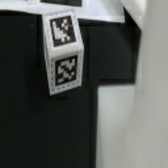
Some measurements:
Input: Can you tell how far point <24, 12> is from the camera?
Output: 23.3 cm.
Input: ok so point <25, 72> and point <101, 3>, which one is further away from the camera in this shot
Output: Point <101, 3>.
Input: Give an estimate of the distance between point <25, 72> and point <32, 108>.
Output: 2.5 cm.
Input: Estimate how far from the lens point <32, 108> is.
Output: 18.8 cm.
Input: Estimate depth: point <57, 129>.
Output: 18.2 cm.
